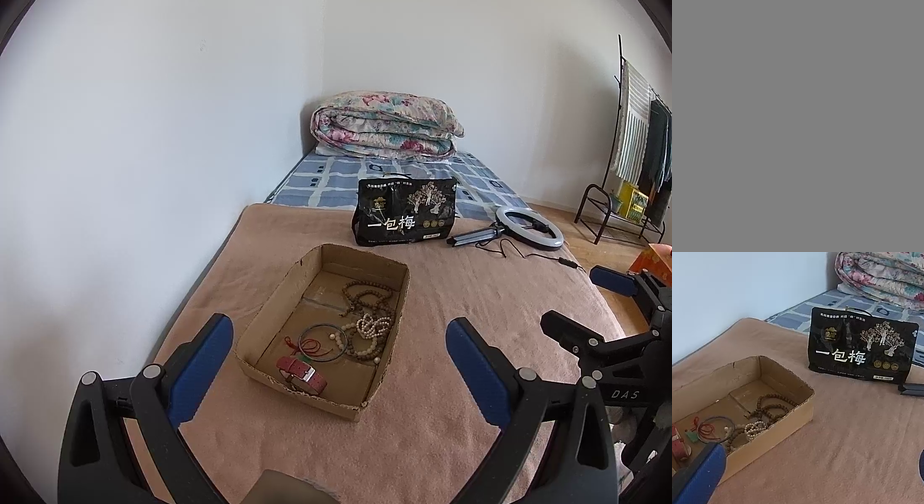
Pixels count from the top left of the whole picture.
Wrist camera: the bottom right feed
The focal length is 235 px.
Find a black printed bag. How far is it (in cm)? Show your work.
Pixel: (863, 347)
Endpoints: (808, 336), (913, 357)
Apparent size = sqrt((913 - 808)^2 + (357 - 336)^2) = 107 px
Real size ≈ 23.9 cm
Distance = focal length * real size / apparent size = 235 * 23.9 / 107 = 52.5 cm
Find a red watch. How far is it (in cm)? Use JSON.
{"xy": [674, 441], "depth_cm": 27.8}
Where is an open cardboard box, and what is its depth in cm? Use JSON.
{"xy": [798, 412], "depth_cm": 36.4}
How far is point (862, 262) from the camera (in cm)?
107.0
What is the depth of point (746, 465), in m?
0.323
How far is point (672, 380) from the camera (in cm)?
46.9
